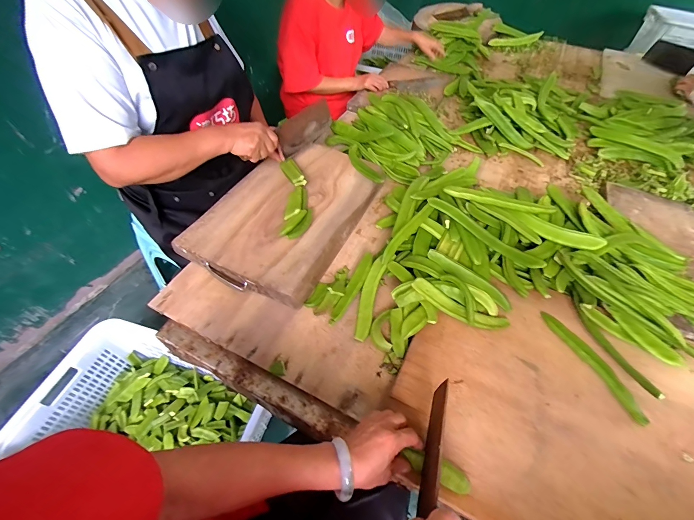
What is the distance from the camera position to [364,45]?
1.250 metres

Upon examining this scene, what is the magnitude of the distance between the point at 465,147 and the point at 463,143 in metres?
0.013

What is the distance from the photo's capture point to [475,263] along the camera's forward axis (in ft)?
2.086

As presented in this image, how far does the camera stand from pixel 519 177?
35.47 inches

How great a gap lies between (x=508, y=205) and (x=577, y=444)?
438 millimetres

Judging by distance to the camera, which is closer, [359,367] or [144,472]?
[144,472]

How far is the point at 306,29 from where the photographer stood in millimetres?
1027

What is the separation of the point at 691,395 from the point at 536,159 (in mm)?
689

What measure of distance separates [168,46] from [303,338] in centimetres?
60.9

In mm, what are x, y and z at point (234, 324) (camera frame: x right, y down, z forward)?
(-212, 121, 607)

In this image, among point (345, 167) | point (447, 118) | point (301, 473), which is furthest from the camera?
point (447, 118)

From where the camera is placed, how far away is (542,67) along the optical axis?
4.516ft

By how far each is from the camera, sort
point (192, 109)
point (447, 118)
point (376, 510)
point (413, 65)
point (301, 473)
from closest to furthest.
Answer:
point (301, 473)
point (376, 510)
point (192, 109)
point (447, 118)
point (413, 65)

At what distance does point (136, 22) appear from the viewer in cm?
54.9

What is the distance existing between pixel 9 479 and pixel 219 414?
2.698ft

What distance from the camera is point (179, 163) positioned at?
0.616m

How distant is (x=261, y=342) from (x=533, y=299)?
517 millimetres

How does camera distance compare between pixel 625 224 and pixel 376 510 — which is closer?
pixel 376 510

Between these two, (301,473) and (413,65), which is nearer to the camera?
(301,473)

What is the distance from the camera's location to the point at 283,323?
2.045 feet

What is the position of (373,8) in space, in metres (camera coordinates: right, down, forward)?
(0.096, -0.917, 1.175)

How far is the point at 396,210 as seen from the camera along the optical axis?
745 mm

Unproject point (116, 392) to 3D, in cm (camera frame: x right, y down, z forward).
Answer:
(-74.8, 43.2, 104.4)
